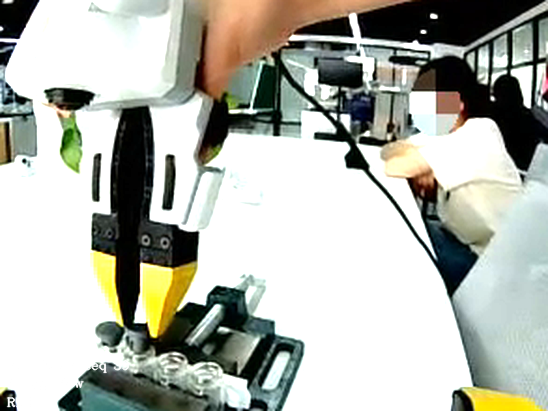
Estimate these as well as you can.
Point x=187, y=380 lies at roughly 20.3 cm from the camera.
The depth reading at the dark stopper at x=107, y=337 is 21.1 cm.
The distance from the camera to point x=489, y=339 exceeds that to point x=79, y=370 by 6.9 cm.
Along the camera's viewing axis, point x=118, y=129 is 19.9 cm out.
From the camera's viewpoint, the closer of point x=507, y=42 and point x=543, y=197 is point x=543, y=197.
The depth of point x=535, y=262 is 31.1 cm.
